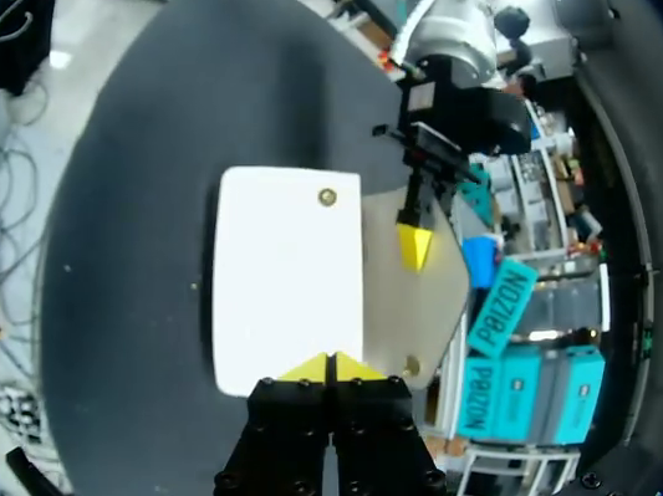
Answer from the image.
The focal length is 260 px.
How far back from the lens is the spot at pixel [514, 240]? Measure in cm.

216.5cm

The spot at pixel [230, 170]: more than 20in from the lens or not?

no

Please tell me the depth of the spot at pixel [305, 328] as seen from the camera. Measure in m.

0.211m

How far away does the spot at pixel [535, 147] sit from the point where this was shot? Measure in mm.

2036mm

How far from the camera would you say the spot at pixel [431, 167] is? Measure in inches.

8.0in

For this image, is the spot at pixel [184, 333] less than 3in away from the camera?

no

